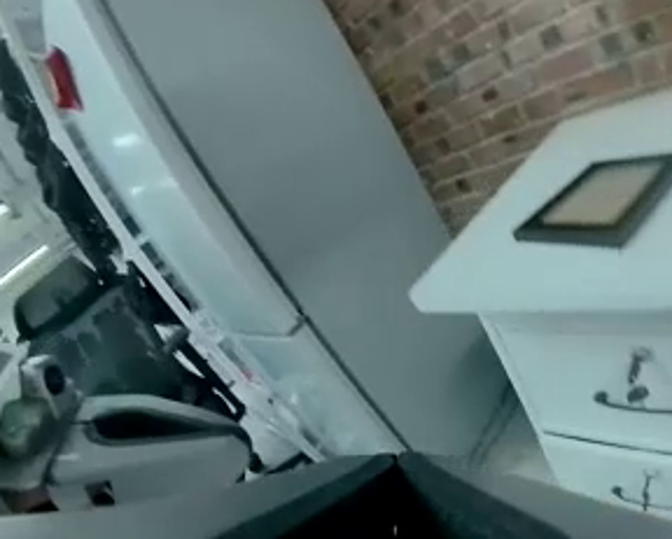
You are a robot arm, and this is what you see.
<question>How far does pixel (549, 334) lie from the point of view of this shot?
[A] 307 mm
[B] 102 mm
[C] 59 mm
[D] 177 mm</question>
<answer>[A] 307 mm</answer>
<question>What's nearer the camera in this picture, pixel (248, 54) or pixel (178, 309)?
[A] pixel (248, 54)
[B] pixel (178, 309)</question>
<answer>[A] pixel (248, 54)</answer>
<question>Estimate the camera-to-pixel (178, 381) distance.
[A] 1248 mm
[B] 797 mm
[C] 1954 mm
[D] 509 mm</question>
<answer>[A] 1248 mm</answer>
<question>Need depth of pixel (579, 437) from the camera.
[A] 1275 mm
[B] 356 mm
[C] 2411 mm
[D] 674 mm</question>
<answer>[B] 356 mm</answer>
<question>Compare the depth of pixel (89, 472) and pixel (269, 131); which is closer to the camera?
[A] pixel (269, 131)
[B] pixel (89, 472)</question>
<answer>[B] pixel (89, 472)</answer>
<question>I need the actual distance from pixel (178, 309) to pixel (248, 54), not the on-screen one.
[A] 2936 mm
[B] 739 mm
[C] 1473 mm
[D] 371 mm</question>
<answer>[B] 739 mm</answer>
